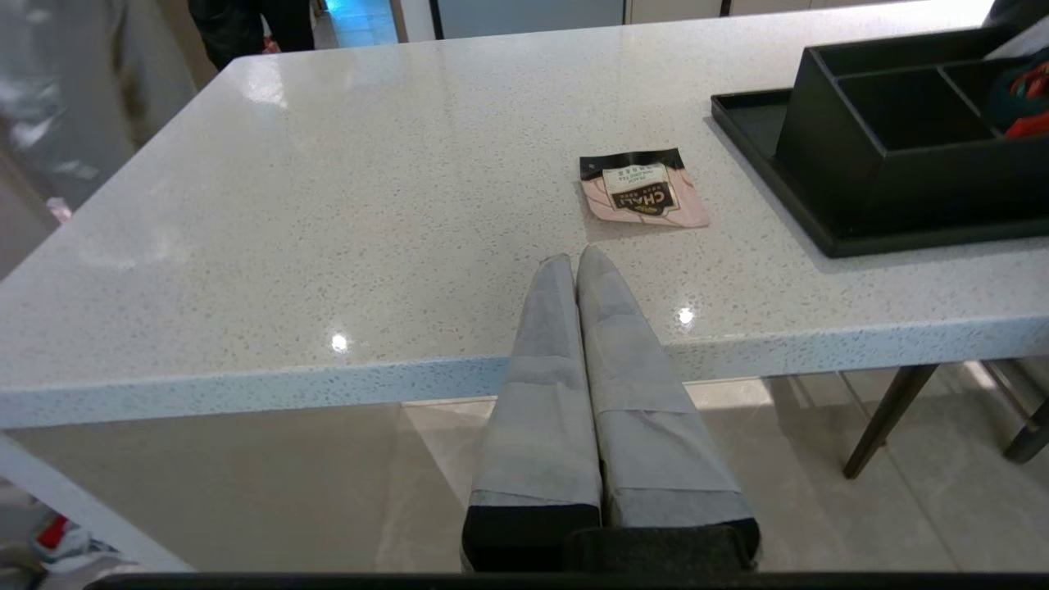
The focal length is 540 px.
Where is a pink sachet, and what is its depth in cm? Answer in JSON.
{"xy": [639, 189], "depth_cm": 42.6}
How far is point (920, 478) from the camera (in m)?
1.161
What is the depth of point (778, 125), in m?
0.476
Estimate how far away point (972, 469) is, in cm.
116.5
